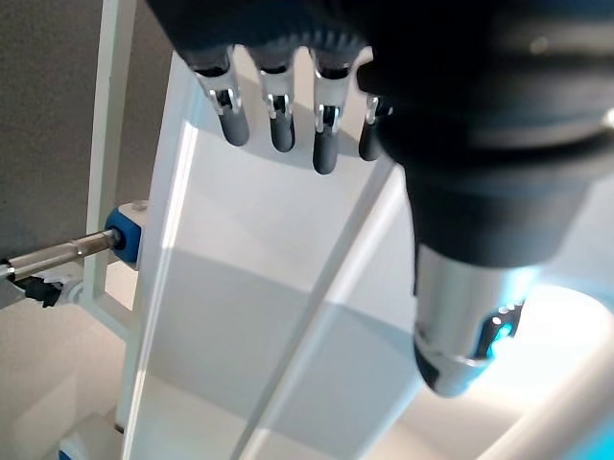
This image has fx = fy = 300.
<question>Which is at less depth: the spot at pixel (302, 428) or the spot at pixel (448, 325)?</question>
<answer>spot at pixel (448, 325)</answer>
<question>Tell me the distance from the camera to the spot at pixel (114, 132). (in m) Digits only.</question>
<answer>0.436</answer>
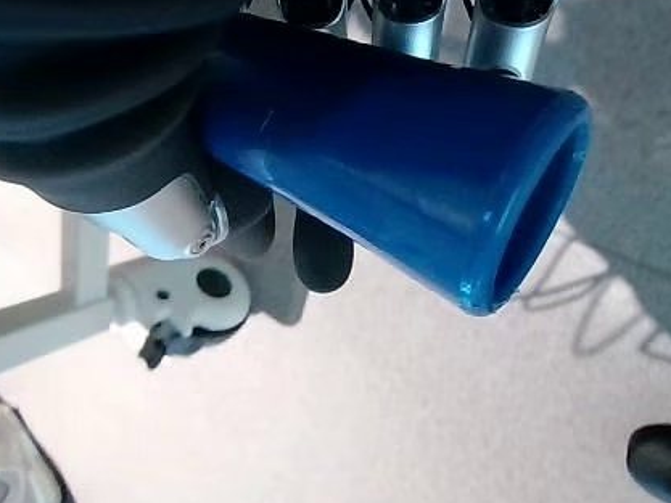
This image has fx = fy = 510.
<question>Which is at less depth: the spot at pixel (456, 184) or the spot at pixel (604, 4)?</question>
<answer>spot at pixel (456, 184)</answer>
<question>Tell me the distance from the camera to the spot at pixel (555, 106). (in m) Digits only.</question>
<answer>0.074</answer>
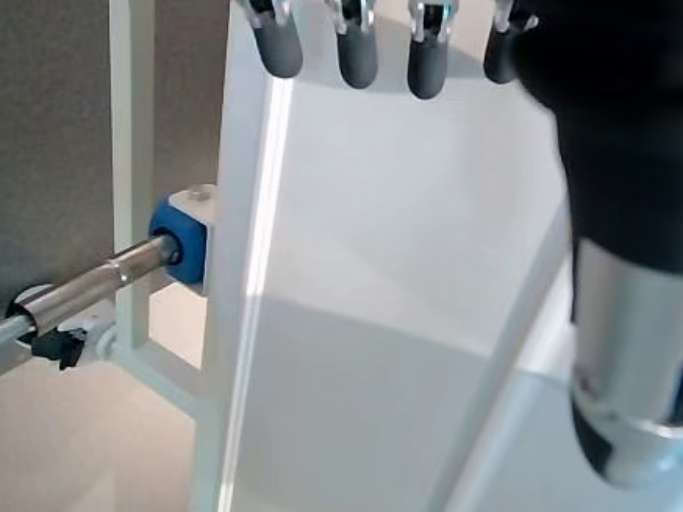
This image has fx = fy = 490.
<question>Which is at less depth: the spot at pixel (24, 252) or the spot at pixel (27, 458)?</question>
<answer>spot at pixel (24, 252)</answer>
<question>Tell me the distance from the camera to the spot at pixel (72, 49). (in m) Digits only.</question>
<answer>0.586</answer>
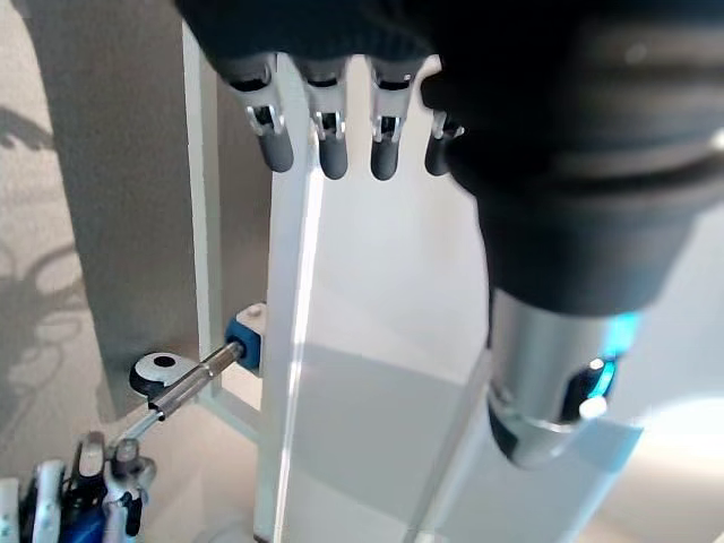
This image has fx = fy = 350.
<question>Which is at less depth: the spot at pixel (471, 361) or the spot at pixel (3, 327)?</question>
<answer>spot at pixel (471, 361)</answer>
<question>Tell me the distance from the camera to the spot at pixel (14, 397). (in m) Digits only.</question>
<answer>0.514</answer>
